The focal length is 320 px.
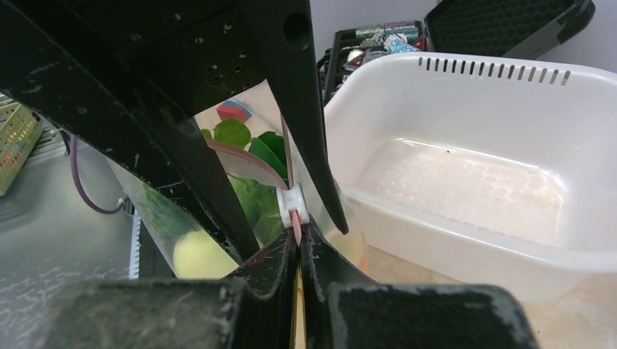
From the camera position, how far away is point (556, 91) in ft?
1.282

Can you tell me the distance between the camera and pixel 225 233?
0.110 m

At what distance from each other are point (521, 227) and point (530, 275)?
5.49 inches

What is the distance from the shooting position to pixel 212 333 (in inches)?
1.18

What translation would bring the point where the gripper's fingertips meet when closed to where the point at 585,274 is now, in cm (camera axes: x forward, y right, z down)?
(7.6, 20.4, 5.0)

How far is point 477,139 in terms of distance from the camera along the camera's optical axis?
48.8 centimetres

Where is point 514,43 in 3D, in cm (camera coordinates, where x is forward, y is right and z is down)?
(46.9, 31.0, -20.2)

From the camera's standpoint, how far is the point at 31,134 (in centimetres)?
77.8

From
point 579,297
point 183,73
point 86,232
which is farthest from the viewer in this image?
point 86,232

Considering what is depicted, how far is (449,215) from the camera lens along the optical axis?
438 millimetres

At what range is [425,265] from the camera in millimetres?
378

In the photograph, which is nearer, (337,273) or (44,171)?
(337,273)

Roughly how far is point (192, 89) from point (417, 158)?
0.454 metres

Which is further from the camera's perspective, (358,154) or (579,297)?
(358,154)

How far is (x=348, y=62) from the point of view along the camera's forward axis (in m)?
0.687

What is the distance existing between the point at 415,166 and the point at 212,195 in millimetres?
450

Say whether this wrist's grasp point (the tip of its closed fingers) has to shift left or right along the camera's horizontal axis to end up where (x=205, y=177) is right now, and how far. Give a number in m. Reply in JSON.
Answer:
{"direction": "left", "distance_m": 0.032}

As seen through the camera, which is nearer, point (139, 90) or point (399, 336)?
point (399, 336)

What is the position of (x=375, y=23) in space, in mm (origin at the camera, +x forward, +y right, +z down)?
(836, 179, -410)

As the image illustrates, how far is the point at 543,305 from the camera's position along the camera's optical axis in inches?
13.53

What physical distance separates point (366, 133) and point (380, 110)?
0.141 ft

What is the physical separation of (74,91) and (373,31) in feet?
2.512

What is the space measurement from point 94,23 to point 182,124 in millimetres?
42

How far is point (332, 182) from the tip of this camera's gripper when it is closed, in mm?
42

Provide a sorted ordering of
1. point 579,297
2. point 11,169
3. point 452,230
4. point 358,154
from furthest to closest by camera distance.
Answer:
point 11,169 > point 358,154 > point 579,297 > point 452,230

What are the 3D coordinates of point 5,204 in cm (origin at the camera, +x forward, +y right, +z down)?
(64.1, -62.5, 5.8)

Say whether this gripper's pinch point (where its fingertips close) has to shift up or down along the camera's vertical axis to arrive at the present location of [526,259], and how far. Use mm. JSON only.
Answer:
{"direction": "down", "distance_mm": 42}
